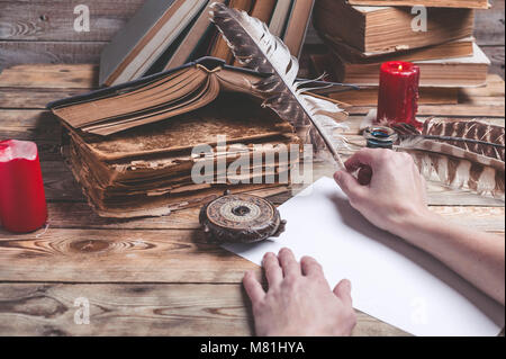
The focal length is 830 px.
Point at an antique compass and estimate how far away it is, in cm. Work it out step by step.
Location: (241, 220)
Edge pixels: (199, 217), (286, 222)
Span in the image = √((286 - 199)² + (222 - 217)²) = 87 px
Actual span ≈ 9.7 cm
Distance from the camera = focal length × actual span / span in the image = 830 × 9.7 / 87 = 92.5 cm
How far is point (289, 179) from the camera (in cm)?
104.6
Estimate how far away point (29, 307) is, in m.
0.841
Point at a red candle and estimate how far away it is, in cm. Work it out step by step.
Location: (398, 93)
Edge pixels: (396, 122), (400, 61)
Span in the image = √((400 - 396)² + (122 - 61)²) = 61 px
Actual span ≈ 8.6 cm
Distance from the camera = focal length × actual span / span in the image = 830 × 8.6 / 61 = 117.0 cm
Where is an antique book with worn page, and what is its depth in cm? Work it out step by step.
Location: (168, 136)
Edge pixels: (66, 150), (294, 129)
Span in the image = √((294 - 66)² + (150 - 129)²) = 229 px
Actual span ≈ 27.5 cm
Distance from the camera = focal length × actual span / span in the image = 830 × 27.5 / 229 = 99.7 cm
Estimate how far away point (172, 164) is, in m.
0.977
